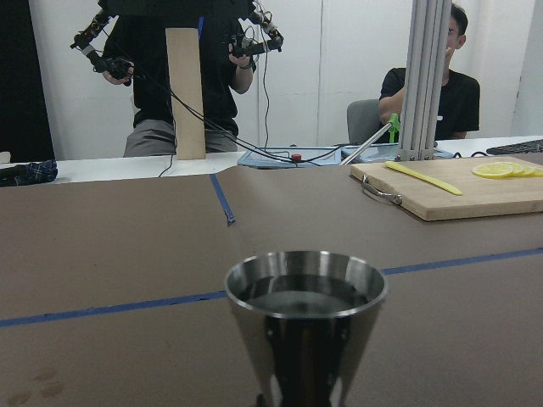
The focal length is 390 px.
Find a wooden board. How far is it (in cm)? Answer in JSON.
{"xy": [487, 197], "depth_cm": 51.6}
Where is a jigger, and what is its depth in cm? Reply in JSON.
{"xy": [306, 307], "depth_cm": 15.7}
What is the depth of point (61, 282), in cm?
35.1
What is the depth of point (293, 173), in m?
0.709
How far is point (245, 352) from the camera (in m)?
0.265
